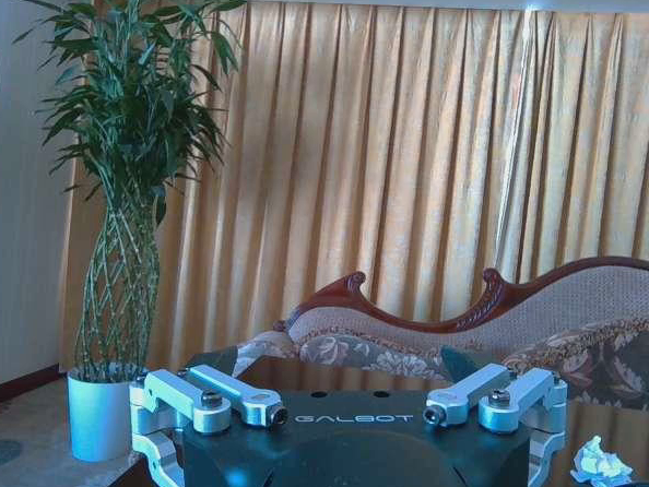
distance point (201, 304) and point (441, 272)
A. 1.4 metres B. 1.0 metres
A.
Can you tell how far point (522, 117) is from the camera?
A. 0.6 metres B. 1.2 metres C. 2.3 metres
C.
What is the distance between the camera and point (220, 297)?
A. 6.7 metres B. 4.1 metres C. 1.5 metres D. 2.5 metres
D.
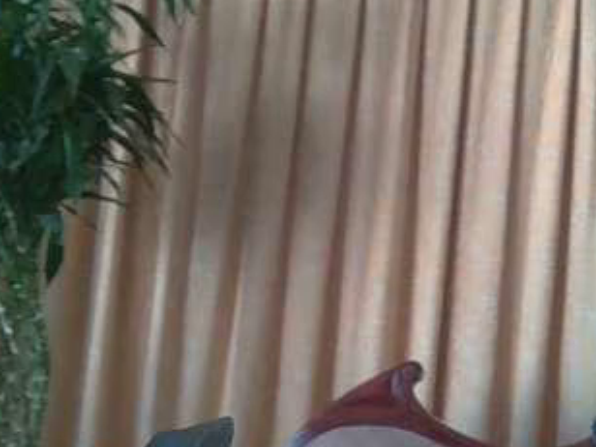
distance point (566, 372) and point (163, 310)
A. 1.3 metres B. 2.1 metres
A.
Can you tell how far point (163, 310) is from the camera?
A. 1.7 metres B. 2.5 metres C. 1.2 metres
B.
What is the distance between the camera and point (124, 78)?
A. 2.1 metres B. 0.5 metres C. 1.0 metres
A.
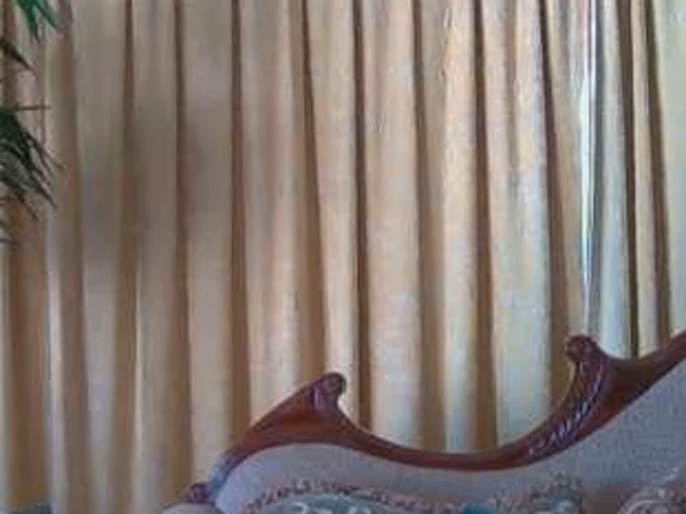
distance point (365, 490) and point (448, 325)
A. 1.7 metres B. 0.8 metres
B.
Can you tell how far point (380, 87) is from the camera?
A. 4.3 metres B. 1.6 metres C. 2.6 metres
C.
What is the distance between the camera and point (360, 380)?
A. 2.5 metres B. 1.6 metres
A.
